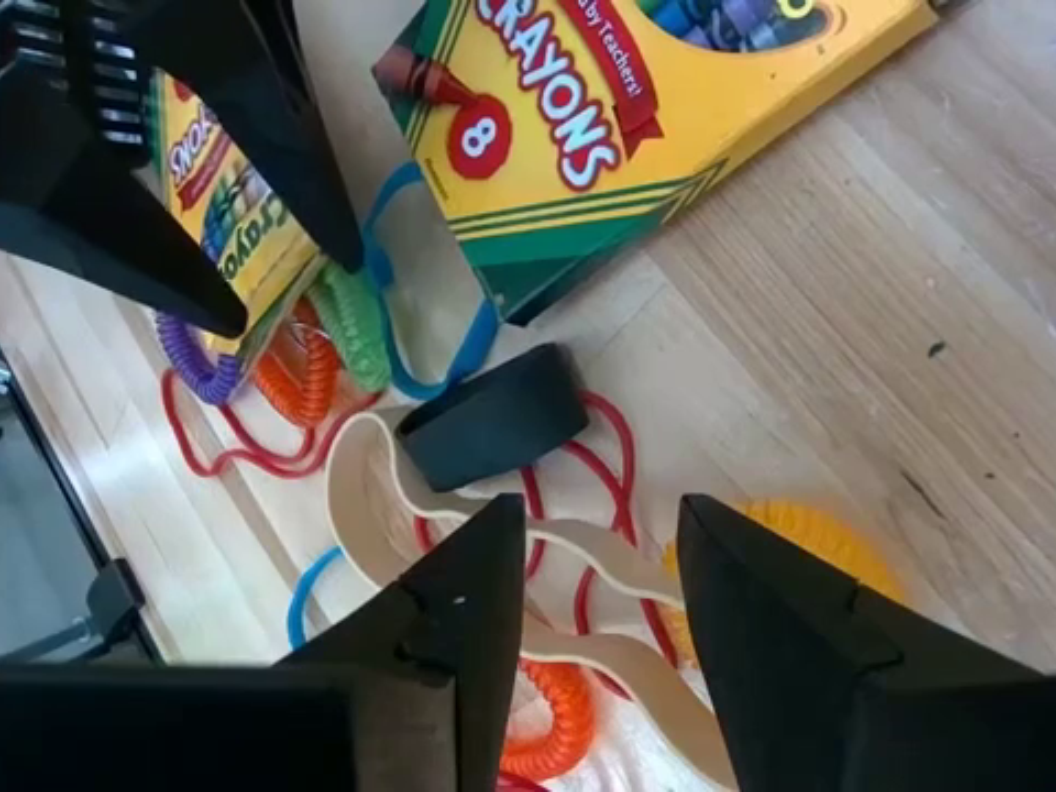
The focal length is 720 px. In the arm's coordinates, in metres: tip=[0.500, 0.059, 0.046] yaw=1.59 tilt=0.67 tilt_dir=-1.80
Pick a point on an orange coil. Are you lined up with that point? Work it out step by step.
Orange coil: at (298, 370)
Spot straight below the gripper: (736, 448)
Offset right in the picture ≈ -0.137 m
Offset up in the picture ≈ 0.004 m
Picture right, in the arm's axes = (cos(yaw), sin(yaw)) = (cos(1.59), sin(1.59)) = (-0.019, 1.000)
Picture up, in the arm's axes = (-sin(yaw), cos(yaw)) = (-1.000, -0.019)
Move = offset right * picture right + offset up * picture up = -0.137 * (-0.019, 1.000) + 0.004 * (-1.000, -0.019) = (-0.001, -0.137) m
Target = tip + move = (0.500, 0.059) + (-0.001, -0.137) = (0.499, -0.078) m
Length of the move = sqrt((-0.001)^2 + (-0.137)^2) = 0.137 m
Lined up (within 0.02 m)? 0.137 >= 0.02, so no
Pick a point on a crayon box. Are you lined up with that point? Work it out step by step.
Crayon box: at (639, 89)
Spot straight below the gripper: (736, 448)
Offset right in the picture ≈ -0.017 m
Offset up in the picture ≈ 0.069 m
Picture right, in the arm's axes = (cos(yaw), sin(yaw)) = (cos(1.59), sin(1.59)) = (-0.019, 1.000)
Picture up, in the arm's axes = (-sin(yaw), cos(yaw)) = (-1.000, -0.019)
Move = offset right * picture right + offset up * picture up = -0.017 * (-0.019, 1.000) + 0.069 * (-1.000, -0.019) = (-0.069, -0.018) m
Target = tip + move = (0.500, 0.059) + (-0.069, -0.018) = (0.431, 0.041) m
Length of the move = sqrt((-0.069)^2 + (-0.018)^2) = 0.071 m
Lined up (within 0.02 m)? 0.071 >= 0.02, so no
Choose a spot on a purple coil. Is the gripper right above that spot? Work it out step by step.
Purple coil: at (214, 381)
Spot straight below the gripper: (736, 448)
Offset right in the picture ≈ -0.186 m
Offset up in the picture ≈ -0.005 m (measured parallel to the ground, though from here the point appears above the landing spot)
Picture right, in the arm's axes = (cos(yaw), sin(yaw)) = (cos(1.59), sin(1.59)) = (-0.019, 1.000)
Picture up, in the arm's axes = (-sin(yaw), cos(yaw)) = (-1.000, -0.019)
Move = offset right * picture right + offset up * picture up = -0.186 * (-0.019, 1.000) + (-0.005) * (-1.000, -0.019) = (0.009, -0.186) m
Target = tip + move = (0.500, 0.059) + (0.009, -0.186) = (0.509, -0.127) m
Length of the move = sqrt(0.009^2 + (-0.186)^2) = 0.186 m
Lined up (within 0.02 m)? 0.186 >= 0.02, so no
